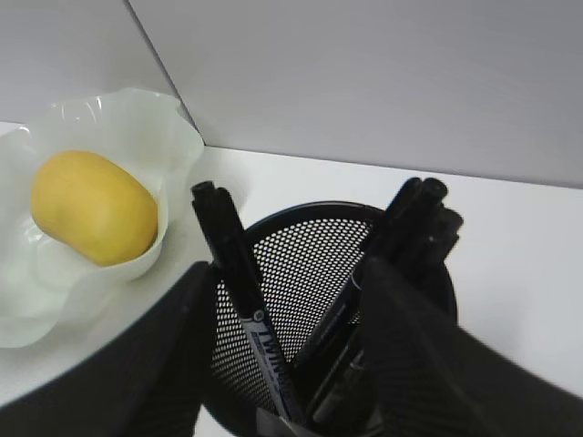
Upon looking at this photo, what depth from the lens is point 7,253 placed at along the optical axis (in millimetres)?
351

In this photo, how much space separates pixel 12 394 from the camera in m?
0.247

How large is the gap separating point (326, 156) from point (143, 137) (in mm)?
159

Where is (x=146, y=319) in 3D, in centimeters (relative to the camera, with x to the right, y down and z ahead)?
(-2.9, 2.3, 8.9)

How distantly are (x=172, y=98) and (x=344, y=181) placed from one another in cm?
15.2

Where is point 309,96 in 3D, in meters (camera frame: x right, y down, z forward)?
(0.010, -0.067, 0.288)

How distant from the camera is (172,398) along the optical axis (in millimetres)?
83

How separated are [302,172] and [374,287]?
21.8cm

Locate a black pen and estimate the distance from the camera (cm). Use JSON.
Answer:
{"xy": [239, 274], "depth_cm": 11.7}

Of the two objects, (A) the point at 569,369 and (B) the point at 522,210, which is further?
(B) the point at 522,210

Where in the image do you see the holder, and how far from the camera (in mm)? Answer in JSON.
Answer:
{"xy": [310, 247], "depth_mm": 166}

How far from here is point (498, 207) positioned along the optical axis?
251 millimetres

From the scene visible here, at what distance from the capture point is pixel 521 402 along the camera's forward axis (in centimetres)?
6.1

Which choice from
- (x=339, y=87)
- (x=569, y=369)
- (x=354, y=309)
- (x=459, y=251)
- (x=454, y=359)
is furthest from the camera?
(x=339, y=87)

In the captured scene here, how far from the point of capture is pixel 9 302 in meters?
0.316

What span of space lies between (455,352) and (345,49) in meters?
0.206

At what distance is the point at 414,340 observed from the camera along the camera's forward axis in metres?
0.081

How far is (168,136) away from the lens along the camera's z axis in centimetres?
34.5

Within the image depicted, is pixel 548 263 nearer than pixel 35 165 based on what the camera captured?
Yes
